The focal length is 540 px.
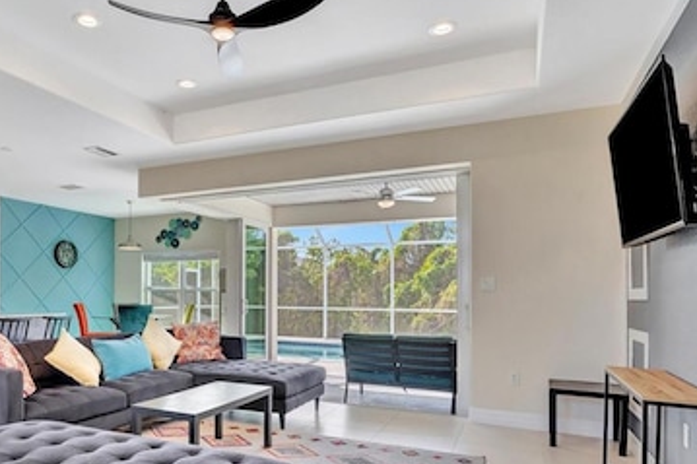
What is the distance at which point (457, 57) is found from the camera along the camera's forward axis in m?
4.48

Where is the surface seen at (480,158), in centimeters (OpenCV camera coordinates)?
(114, -63, 520)

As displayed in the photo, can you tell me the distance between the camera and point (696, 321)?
296 centimetres

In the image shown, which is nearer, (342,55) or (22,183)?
(342,55)

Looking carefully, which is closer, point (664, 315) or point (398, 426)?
point (664, 315)

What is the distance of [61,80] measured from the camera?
398 cm

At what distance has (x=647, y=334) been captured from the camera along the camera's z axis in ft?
13.0

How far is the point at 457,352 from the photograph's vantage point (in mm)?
5425

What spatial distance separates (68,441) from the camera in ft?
7.12

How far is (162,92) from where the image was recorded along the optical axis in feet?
15.7

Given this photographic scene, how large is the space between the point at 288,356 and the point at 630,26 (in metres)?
7.84

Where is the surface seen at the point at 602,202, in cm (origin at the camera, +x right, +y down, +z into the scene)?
(202, -20, 483)

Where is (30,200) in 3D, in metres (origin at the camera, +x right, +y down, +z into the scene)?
(-5.12, -0.51, 8.00)

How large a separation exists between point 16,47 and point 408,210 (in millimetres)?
6161

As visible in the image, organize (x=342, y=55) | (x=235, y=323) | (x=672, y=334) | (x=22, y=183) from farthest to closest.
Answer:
(x=235, y=323), (x=22, y=183), (x=342, y=55), (x=672, y=334)

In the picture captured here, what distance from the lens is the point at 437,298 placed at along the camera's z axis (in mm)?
9213

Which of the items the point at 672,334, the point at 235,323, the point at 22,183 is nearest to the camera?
the point at 672,334

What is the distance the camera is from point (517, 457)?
3881 millimetres

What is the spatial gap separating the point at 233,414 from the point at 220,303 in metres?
4.93

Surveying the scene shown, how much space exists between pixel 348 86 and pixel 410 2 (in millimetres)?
1324

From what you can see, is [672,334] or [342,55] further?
[342,55]

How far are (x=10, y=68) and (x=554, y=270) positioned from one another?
453 cm

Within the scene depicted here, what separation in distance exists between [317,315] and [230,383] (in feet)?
18.7
